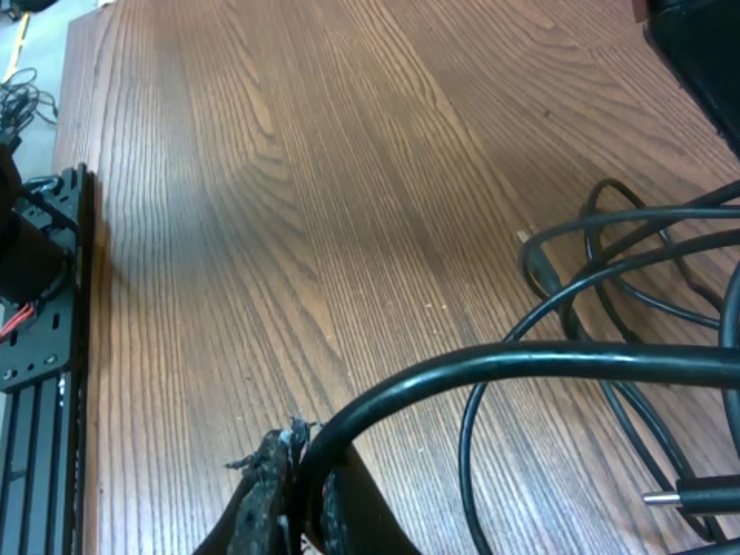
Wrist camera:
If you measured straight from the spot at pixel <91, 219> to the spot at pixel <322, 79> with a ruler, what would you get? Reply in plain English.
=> The segment joining the spot at pixel <91, 219> and the spot at pixel <322, 79> has a length of 279 mm.
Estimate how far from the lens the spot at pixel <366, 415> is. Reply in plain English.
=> The distance between the lens and the spot at pixel <366, 415> is 86 mm.
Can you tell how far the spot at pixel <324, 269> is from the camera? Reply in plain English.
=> Judging by eye, the spot at pixel <324, 269> is 393 mm from the camera.
